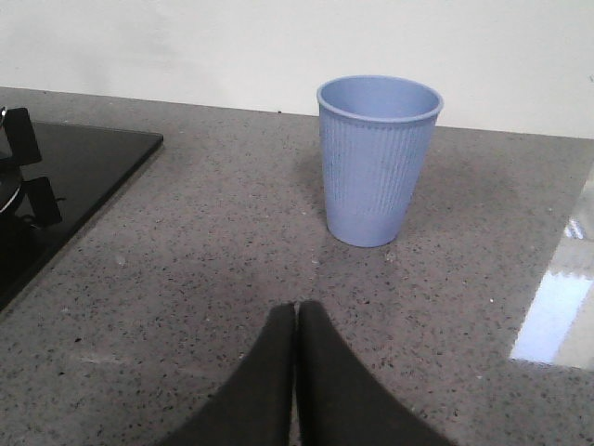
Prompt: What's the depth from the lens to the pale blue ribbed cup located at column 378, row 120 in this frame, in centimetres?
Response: From where the picture was taken, the pale blue ribbed cup located at column 378, row 120 is about 26.2 centimetres away.

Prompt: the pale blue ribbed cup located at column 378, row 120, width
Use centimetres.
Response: A gripper closing on the pale blue ribbed cup located at column 378, row 120 needs an opening of about 6.5 centimetres.

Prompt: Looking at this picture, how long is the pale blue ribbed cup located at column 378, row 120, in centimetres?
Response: The physical length of the pale blue ribbed cup located at column 378, row 120 comes to roughly 12.0 centimetres.

